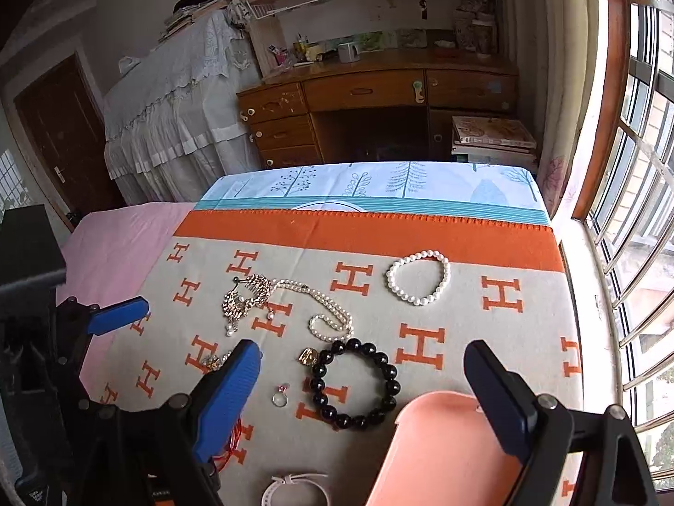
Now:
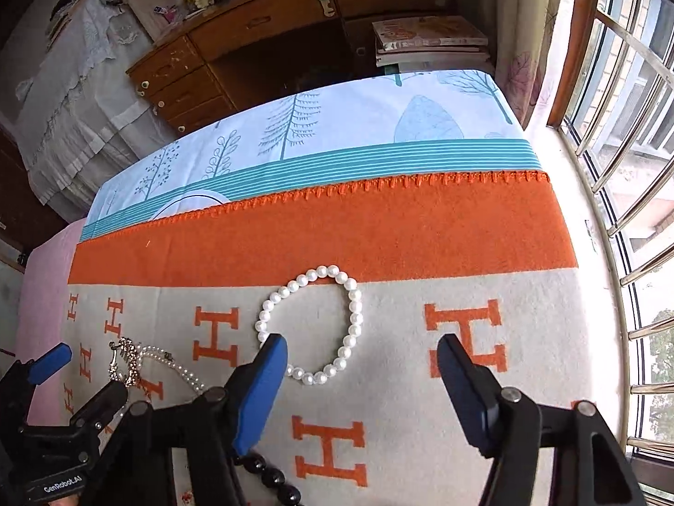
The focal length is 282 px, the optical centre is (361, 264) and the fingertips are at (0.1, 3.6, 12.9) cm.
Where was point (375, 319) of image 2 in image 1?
[456, 278]
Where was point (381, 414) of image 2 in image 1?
[456, 325]
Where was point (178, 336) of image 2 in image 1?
[318, 276]
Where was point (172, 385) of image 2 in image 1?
[302, 306]
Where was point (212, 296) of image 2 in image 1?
[352, 257]
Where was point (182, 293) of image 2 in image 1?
[326, 253]
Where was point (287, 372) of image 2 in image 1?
[404, 298]
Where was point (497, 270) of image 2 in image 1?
[520, 266]
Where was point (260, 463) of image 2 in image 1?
[372, 349]
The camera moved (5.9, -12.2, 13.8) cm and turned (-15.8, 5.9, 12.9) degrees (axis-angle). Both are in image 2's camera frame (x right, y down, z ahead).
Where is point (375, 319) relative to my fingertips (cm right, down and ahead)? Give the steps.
Same point in image 1: (456, 278)
Lens distortion: small
Corrected for the turn = (456, 278) rotated by (15.8, -5.9, -12.9) degrees = (419, 182)
Disparity in y = 182 - 319 = -137 px
Pixels from centre = 182 - 264 = -82 px
Depth = (focal length * move down - pixels from centre * move ahead) / disparity = (282 * (-12.2) - (-82) * 13.8) / (-137) = (-3440.4 - (-1131.6)) / (-137) = -2308.8 / (-137) = 16.9 cm
Right of the camera = (x - centre x) * depth / focal length = (375 - 361) * 16.9 / 282 = 0.8 cm
Down from the camera = (y - centre y) * depth / focal length = (319 - 264) * 16.9 / 282 = 3.3 cm
Offset = (right, down, depth) - fingertips = (0.8, 3.3, 16.9) - (0.1, 3.6, 12.9) = (0.7, -0.3, 4.0) cm
Would the fingertips close on that exact spot? no
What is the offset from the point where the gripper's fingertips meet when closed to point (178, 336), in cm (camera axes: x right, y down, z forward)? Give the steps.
Same point in image 1: (318, 276)
Lens distortion: too large to triangulate
Depth by eye ≈ 19.4 cm
Right of the camera ≈ -15.4 cm
Down from the camera ≈ 6.0 cm
Offset = (right, down, depth) - fingertips = (-15.4, 6.0, 19.4) - (0.1, 3.6, 12.9) = (-15.5, 2.4, 6.5) cm
Would the fingertips close on that exact spot? no
